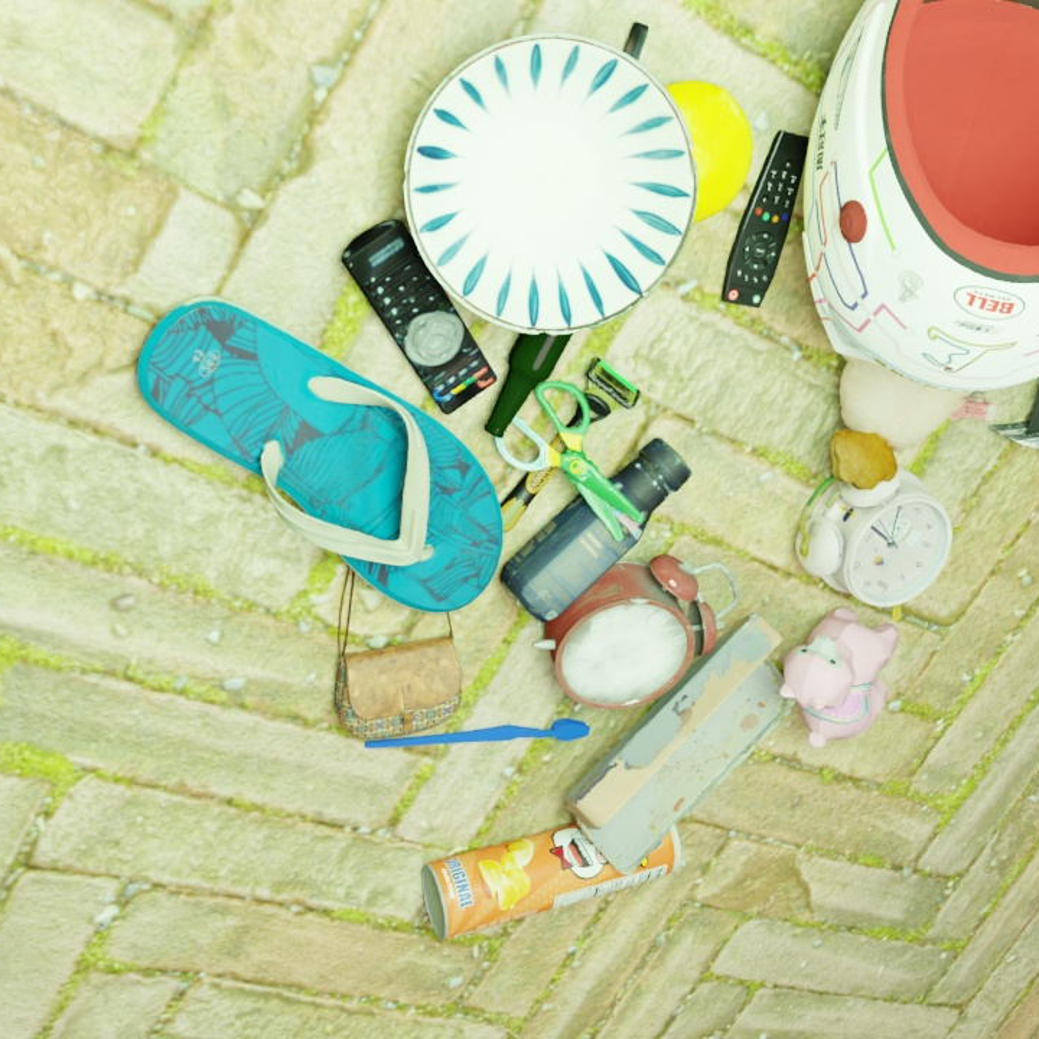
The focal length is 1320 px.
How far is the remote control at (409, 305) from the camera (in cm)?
86.4
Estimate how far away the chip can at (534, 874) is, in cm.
111.0
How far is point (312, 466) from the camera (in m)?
0.829
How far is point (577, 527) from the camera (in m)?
0.947
